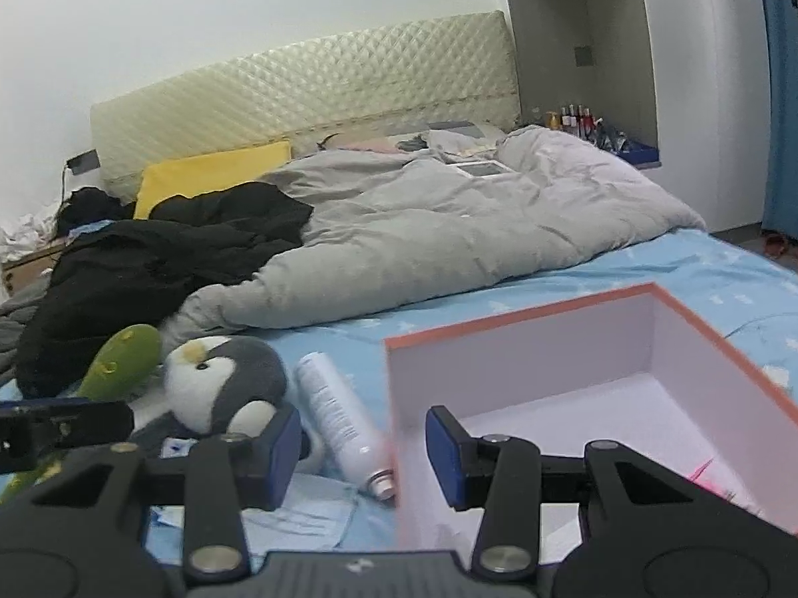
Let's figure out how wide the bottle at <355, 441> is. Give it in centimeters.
about 5.2 centimeters
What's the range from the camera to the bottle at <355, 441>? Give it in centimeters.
about 45.8 centimeters
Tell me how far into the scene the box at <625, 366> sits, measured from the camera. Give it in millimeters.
about 503 millimeters
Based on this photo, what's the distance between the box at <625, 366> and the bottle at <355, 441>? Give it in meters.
about 0.314 meters
